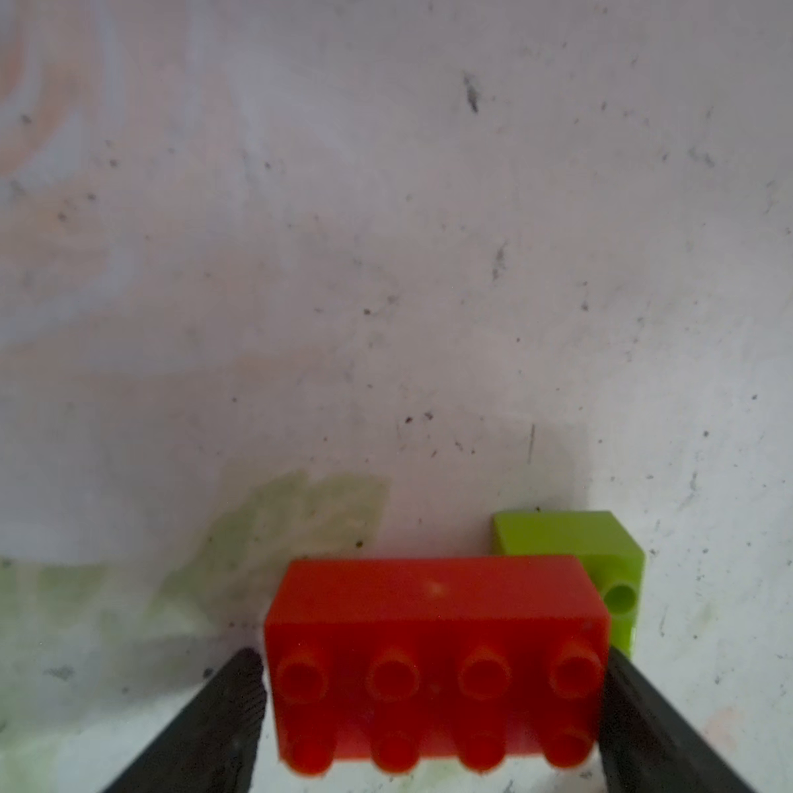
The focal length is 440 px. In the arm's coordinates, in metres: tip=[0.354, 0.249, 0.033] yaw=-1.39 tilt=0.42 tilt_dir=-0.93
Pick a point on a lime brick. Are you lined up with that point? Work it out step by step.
Lime brick: at (560, 536)
Where the gripper would land: (430, 667)
Gap right in the picture ≈ 0.039 m
Gap up in the picture ≈ 0.016 m
Picture right, in the arm's axes = (cos(yaw), sin(yaw)) = (cos(-1.39), sin(-1.39)) = (0.180, -0.984)
Picture up, in the arm's axes = (-sin(yaw), cos(yaw)) = (0.984, 0.180)
Move = gap right × picture right + gap up × picture up = 0.039 × (0.180, -0.984) + 0.016 × (0.984, 0.180) = (0.023, -0.035) m
New position = tip + move = (0.354, 0.249) + (0.023, -0.035) = (0.377, 0.214) m
Length of the move = √(0.023² + (-0.035)²) = 0.042 m
Lined up (within 0.02 m)? 0.042 ≥ 0.02, so no
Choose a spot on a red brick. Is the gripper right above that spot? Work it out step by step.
Red brick: at (436, 610)
Where the gripper would land: (430, 667)
Gap right in the picture ≈ -0.001 m
Gap up in the picture ≈ 0.018 m
Picture right, in the arm's axes = (cos(yaw), sin(yaw)) = (cos(-1.39), sin(-1.39)) = (0.180, -0.984)
Picture up, in the arm's axes = (-sin(yaw), cos(yaw)) = (0.984, 0.180)
Move = gap right × picture right + gap up × picture up = -0.001 × (0.180, -0.984) + 0.018 × (0.984, 0.180) = (0.018, 0.004) m
New position = tip + move = (0.354, 0.249) + (0.018, 0.004) = (0.372, 0.253) m
Length of the move = √(0.018² + 0.004²) = 0.018 m
Lined up (within 0.02 m)? 0.018 < 0.02, so yes
